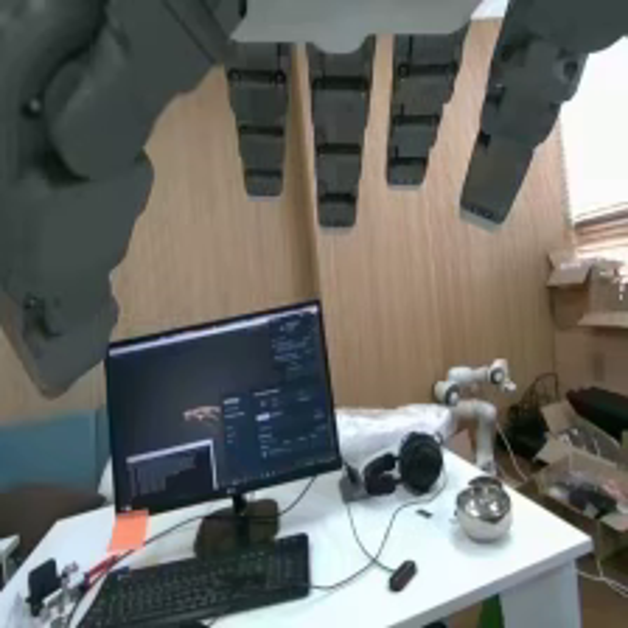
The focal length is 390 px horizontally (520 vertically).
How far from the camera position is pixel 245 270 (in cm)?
259.6

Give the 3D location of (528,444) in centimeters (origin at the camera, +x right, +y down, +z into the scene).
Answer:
(145.8, 68.9, 264.4)

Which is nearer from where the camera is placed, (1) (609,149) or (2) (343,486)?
(2) (343,486)

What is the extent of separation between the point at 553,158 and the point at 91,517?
11.536 feet

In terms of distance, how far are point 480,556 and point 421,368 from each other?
198.8 cm

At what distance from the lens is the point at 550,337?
306.7 cm

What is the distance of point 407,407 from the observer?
3.896ft

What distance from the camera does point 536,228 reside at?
3041mm

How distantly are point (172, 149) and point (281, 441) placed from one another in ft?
6.75

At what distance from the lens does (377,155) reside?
8.541ft

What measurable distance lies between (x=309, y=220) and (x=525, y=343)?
1.86 metres

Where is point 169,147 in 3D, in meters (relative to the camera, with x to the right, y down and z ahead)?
(-0.967, -0.811, 2.490)

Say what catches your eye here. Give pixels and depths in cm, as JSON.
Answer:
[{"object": "keyboard", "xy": [197, 581], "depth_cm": 76.6}, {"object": "wooden wall", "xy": [407, 301], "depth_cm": 265.0}, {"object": "lit monitor", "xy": [225, 413], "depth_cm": 93.4}]

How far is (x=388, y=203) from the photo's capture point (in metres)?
2.62

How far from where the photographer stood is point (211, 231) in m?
2.55

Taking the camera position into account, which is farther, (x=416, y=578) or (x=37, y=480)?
(x=37, y=480)

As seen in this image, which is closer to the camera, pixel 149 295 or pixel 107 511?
pixel 107 511

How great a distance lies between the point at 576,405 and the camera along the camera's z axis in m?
2.35
